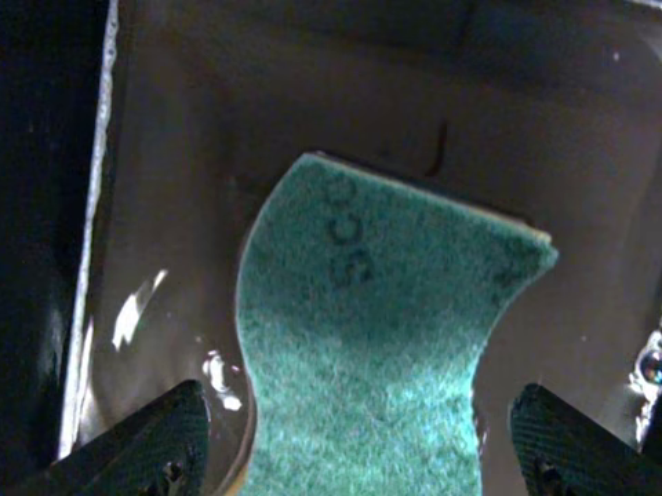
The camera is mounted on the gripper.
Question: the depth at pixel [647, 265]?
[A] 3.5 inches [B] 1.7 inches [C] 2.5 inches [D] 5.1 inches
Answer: D

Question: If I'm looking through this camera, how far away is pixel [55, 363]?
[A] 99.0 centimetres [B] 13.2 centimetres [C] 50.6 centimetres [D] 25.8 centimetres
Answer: B

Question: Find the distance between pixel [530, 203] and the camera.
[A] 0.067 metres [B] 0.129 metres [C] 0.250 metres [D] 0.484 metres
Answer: B

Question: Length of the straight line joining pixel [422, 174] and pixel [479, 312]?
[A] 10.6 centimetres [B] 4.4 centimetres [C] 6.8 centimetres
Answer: B

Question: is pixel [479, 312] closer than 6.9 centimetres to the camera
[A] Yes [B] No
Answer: B

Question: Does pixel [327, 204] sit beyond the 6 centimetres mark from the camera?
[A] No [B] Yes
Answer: B

